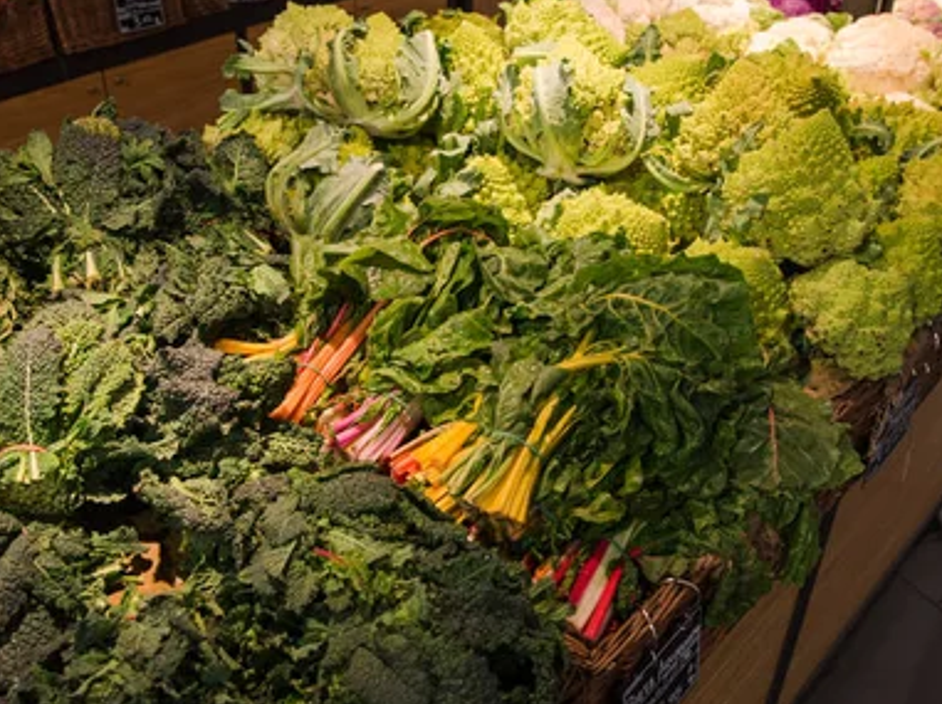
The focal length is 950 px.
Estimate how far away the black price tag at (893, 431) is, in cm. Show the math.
Edges: (913, 380), (870, 471)
Physical span ≈ 23.2 cm
Apparent span = √((913 − 870)² + (471 − 380)²) = 101 px
Distance = focal length × physical span / apparent span = 950 × 23.2 / 101 = 218.2 cm
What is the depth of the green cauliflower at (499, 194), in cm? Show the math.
Edges: (456, 171), (537, 214)
Physical span ≈ 21.3 cm
Apparent span = √((537 − 456)² + (214 − 171)²) = 92 px
Distance = focal length × physical span / apparent span = 950 × 21.3 / 92 = 219.9 cm
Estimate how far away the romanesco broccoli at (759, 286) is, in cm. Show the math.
Edges: (697, 239), (788, 356)
Physical span ≈ 31.6 cm
Apparent span = √((788 − 697)² + (356 − 239)²) = 148 px
Distance = focal length × physical span / apparent span = 950 × 31.6 / 148 = 202.8 cm
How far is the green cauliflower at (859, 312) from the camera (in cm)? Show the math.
Edges: (791, 307), (913, 307)
Physical span ≈ 26.0 cm
Apparent span = 913 − 791 = 122 px
Distance = focal length × physical span / apparent span = 950 × 26.0 / 122 = 202.5 cm
